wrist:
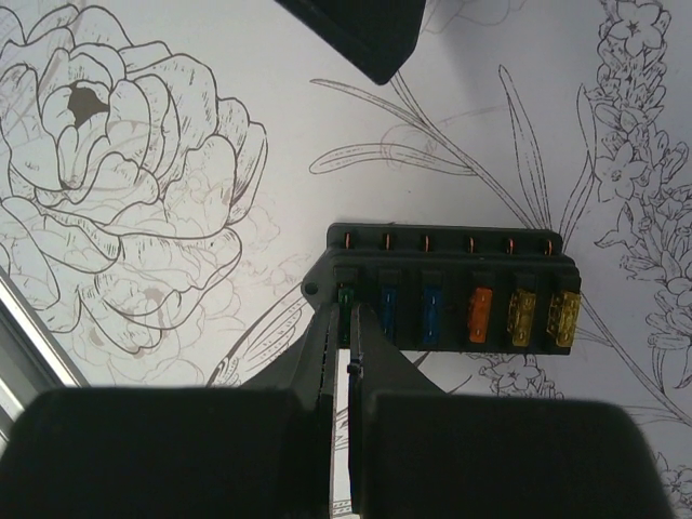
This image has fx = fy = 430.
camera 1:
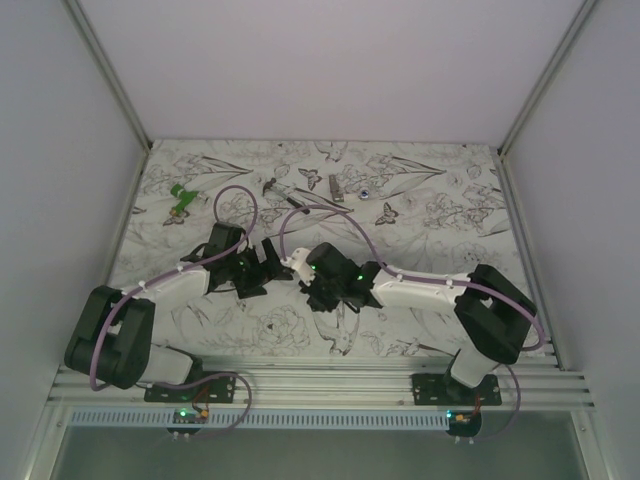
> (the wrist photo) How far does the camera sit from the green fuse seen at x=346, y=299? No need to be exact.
~0.15 meters.
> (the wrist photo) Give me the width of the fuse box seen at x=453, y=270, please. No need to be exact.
~0.05 meters.
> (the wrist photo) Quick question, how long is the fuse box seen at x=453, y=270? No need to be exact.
~0.10 meters.
